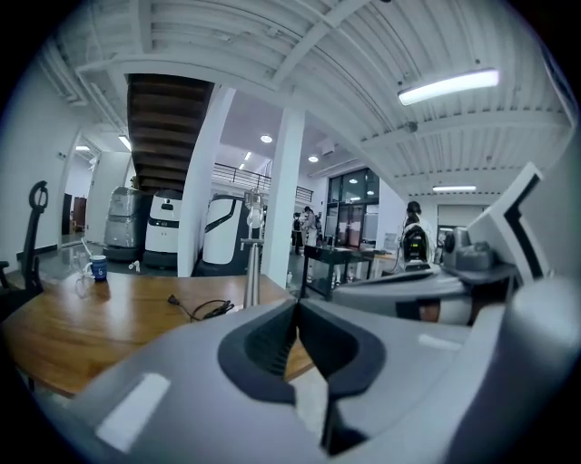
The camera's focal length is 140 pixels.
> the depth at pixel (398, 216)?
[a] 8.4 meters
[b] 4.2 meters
[b]
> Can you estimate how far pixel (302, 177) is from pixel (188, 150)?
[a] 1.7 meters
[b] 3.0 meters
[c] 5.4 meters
[c]
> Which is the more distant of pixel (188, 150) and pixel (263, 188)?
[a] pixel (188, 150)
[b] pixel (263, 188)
[b]
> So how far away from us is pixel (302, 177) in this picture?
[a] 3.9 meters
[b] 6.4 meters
[b]
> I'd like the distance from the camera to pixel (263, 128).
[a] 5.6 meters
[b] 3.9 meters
[b]
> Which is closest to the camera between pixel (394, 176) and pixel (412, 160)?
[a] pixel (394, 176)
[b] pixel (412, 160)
[b]
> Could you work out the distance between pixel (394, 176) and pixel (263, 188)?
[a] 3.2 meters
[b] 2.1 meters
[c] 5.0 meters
[c]
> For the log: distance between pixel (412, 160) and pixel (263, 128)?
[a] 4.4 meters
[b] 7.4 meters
[a]
